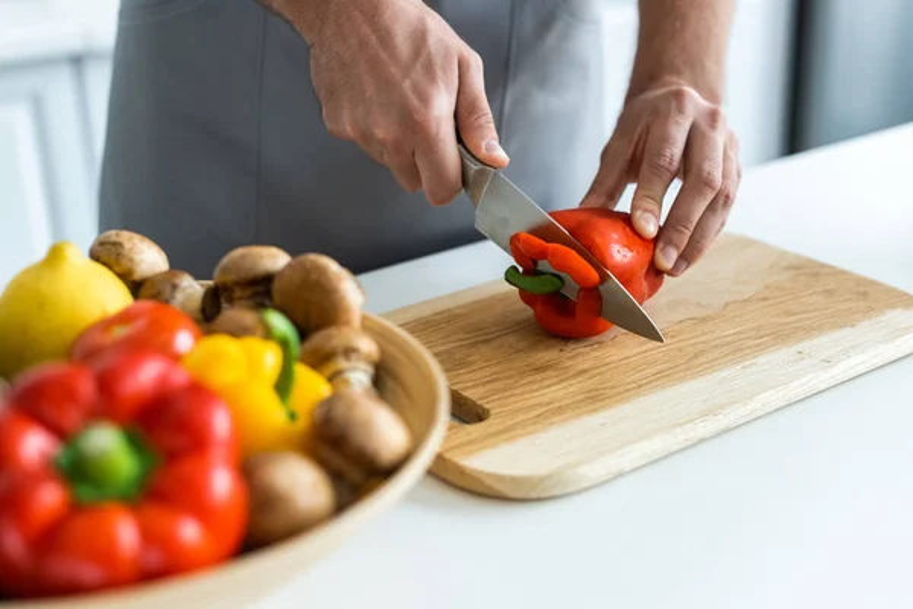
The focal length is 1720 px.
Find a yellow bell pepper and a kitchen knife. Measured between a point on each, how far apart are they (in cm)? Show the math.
Yellow bell pepper: pixel (257, 390), depth: about 90.8 cm
Kitchen knife: pixel (533, 220), depth: about 128.2 cm
Offset in the image plane: about 19.5 cm
Depth offset = 128.2 - 90.8 = 37.4 cm
Straight-line distance = sqrt(offset in the image plane^2 + depth offset^2) = sqrt(19.5^2 + 37.4^2) = 42.2 cm
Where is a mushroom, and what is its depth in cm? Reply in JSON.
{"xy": [359, 436], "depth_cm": 89.6}
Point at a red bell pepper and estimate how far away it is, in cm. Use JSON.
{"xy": [566, 261], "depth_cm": 126.4}
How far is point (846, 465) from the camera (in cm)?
112.7
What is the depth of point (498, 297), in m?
1.39
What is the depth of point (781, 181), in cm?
169.1
